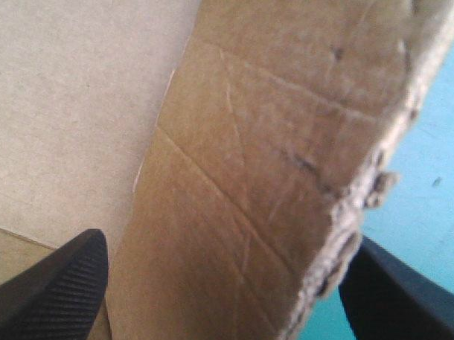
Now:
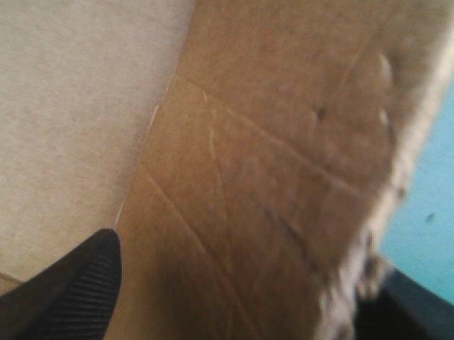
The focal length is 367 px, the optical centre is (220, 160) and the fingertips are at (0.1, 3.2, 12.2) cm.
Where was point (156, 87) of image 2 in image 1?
[168, 52]
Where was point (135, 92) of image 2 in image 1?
[147, 58]
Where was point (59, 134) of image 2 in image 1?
[74, 100]
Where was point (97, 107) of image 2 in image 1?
[111, 73]
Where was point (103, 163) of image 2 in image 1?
[118, 128]
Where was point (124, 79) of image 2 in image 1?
[136, 44]
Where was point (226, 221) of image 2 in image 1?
[243, 166]
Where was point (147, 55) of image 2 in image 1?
[159, 19]
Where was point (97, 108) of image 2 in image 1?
[111, 74]
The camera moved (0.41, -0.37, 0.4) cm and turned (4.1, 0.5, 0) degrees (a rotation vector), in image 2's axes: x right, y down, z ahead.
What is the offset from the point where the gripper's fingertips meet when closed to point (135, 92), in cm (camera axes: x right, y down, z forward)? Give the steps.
Same point in image 1: (147, 58)
Lens distortion: small, but the shift is too small to rely on once the turn is undone
Depth ~ 16.3 cm
Right of the camera = (x - centre x) * depth / focal length = (135 - 220) * 16.3 / 367 = -3.8 cm
Down from the camera = (y - centre y) * depth / focal length = (92 - 160) * 16.3 / 367 = -3.0 cm
Offset = (right, down, depth) - fingertips = (-3.8, -3.0, 16.3) - (0.1, 3.2, 12.2) = (-3.9, -6.2, 4.1) cm
Would closing now pinch that exact spot? no
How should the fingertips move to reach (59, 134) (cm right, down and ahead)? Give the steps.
Same point in image 1: (74, 100)
Lens distortion: small
Corrected for the turn = (74, 100) rotated by (-4.1, -0.5, 0) degrees = (72, 127)
Parallax in x = 72 - 59 = 13 px
Pixels from centre = 72 - 220 = -148 px
Depth = (focal length * move right - pixels from centre * move ahead) / parallax = (367 * 0.41 - (-148) * 0.4) / 13 = (150.47 - (-59.2)) / 13 = 209.67 / 13 = 16.1 cm
Right of the camera = (x - centre x) * depth / focal length = (59 - 220) * 16.1 / 367 = -7.1 cm
Down from the camera = (y - centre y) * depth / focal length = (134 - 160) * 16.1 / 367 = -1.1 cm
Offset = (right, down, depth) - fingertips = (-7.1, -1.1, 16.1) - (0.1, 3.2, 12.2) = (-7.2, -4.3, 3.9) cm
Would closing now pinch that exact spot? no
